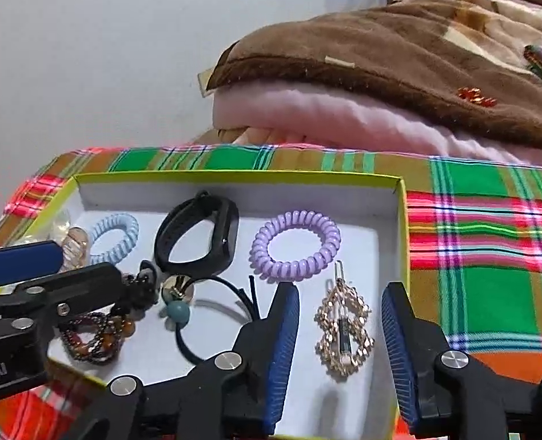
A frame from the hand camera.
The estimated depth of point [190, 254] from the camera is 23 centimetres.
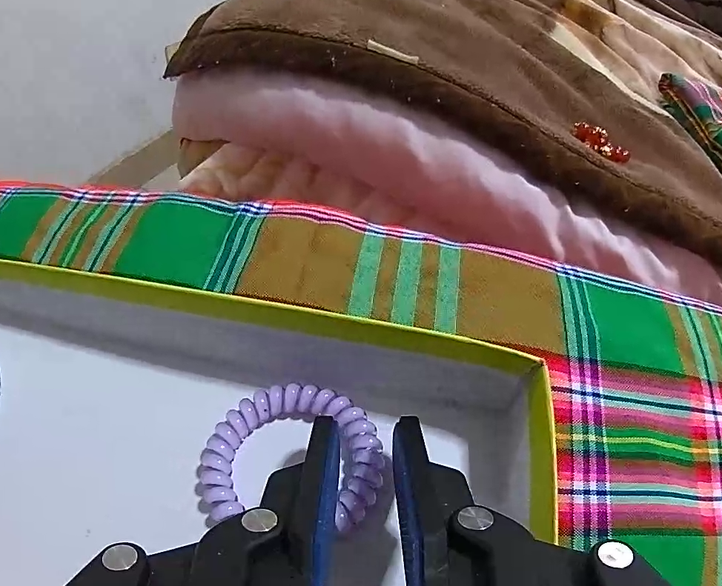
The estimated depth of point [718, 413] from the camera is 14 centimetres.
